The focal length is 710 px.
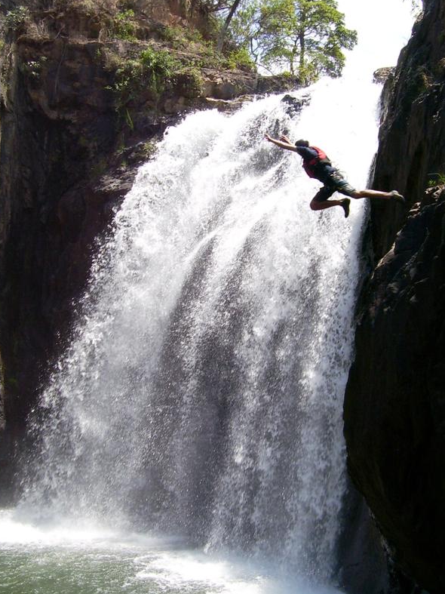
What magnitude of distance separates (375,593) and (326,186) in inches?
195

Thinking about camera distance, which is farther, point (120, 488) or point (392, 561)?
point (120, 488)

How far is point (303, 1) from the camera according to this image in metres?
31.6

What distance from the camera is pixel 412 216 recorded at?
718 centimetres

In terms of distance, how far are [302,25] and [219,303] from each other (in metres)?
22.5

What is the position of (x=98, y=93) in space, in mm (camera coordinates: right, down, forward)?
(-3233, -5312, 18507)

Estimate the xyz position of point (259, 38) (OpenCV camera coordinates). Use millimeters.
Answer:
(1714, -11857, 32315)

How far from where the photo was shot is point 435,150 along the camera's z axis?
26.4 ft

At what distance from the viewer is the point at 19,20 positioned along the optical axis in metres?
19.0

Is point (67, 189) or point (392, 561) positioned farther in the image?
point (67, 189)

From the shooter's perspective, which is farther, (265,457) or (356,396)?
(265,457)

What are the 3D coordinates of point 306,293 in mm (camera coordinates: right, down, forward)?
(1441, -64, 12050)

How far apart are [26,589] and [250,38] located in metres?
28.2

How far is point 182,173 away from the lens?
17.1 meters

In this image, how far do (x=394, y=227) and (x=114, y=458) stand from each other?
699 centimetres

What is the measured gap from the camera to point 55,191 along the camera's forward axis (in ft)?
58.7

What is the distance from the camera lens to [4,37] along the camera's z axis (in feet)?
61.3

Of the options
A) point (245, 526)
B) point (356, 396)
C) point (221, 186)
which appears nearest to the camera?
point (356, 396)

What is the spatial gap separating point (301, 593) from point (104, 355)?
706 cm

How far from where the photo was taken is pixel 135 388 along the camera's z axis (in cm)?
1366

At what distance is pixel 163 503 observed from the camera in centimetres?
1213

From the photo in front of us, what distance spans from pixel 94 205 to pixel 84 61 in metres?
4.42

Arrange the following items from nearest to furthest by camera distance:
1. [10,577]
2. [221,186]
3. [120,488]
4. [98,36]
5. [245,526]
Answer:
[10,577] < [245,526] < [120,488] < [221,186] < [98,36]
